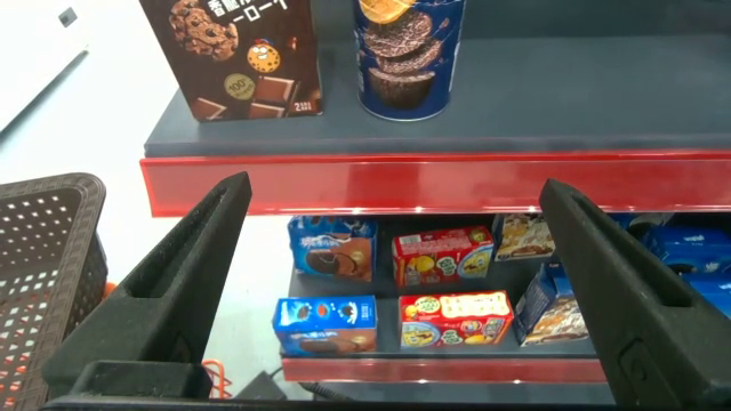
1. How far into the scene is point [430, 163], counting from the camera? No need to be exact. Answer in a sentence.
The depth is 234 mm.
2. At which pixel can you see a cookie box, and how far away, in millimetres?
[233, 51], 217 mm
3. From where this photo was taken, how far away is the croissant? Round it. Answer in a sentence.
I can't tell, because I don't see any croissant.
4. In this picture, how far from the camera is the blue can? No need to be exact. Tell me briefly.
About 209 mm from the camera.
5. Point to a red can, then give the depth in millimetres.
The camera can't see the red can from here.
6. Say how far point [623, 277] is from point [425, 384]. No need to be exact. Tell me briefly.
Best guess: 532 mm.
